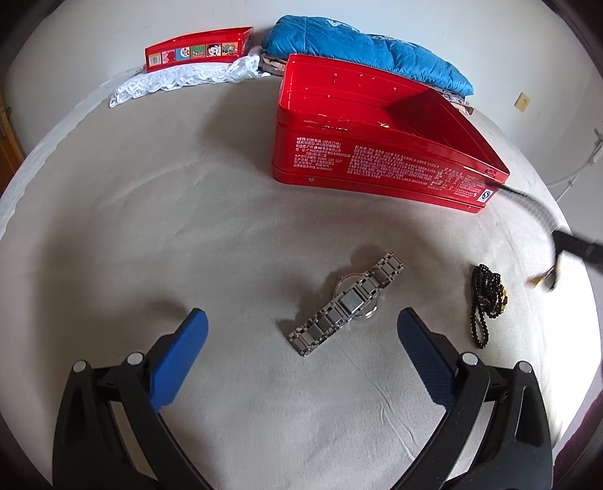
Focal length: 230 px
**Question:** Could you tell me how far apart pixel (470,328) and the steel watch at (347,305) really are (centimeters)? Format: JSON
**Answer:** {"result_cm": 11.2}

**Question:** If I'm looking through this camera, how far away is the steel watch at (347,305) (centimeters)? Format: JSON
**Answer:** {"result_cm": 13.6}

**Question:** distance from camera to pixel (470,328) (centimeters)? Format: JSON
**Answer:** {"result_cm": 14.2}

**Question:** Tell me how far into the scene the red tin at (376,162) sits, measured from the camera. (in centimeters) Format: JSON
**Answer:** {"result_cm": 17.0}

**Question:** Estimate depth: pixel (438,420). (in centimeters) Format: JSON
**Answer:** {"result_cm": 10.4}

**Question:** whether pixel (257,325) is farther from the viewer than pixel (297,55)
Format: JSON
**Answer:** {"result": false}

